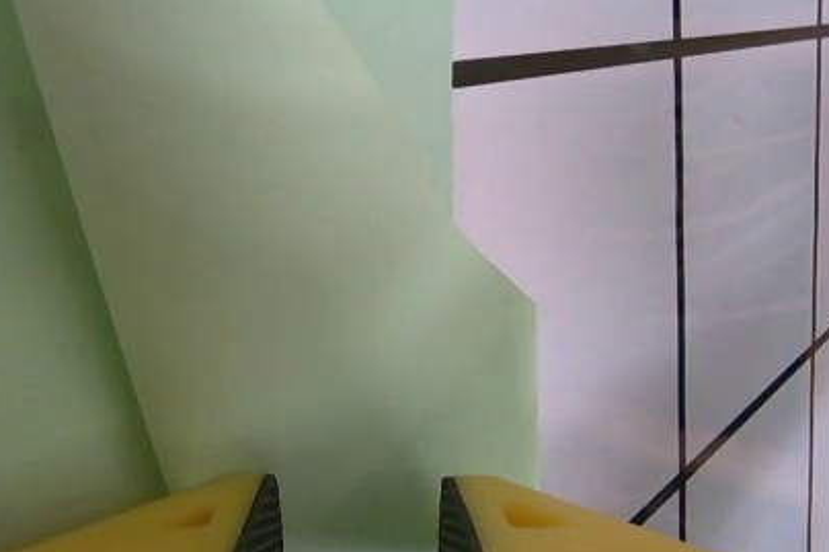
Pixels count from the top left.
In the left-right direction, how far is the flat creased paper located at (3, 234) from the fingers?
left by 33 mm
in gripper frame, up/down to the flat creased paper located at (3, 234)?
up by 37 mm
